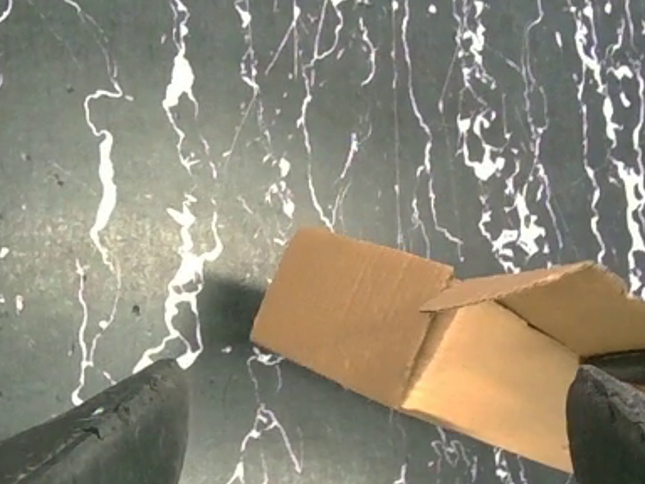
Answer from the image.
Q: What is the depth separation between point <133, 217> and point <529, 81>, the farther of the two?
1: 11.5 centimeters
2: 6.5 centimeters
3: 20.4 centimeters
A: 1: 11.5 centimeters
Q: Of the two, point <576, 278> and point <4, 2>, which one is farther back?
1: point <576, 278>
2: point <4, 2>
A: 2: point <4, 2>
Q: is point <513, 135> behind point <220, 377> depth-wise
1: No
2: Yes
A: 2: Yes
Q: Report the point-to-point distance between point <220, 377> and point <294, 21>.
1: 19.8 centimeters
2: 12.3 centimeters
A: 1: 19.8 centimeters
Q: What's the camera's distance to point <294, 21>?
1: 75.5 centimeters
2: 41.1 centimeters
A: 2: 41.1 centimeters
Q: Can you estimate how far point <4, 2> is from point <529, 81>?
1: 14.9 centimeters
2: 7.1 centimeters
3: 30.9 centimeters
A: 3: 30.9 centimeters
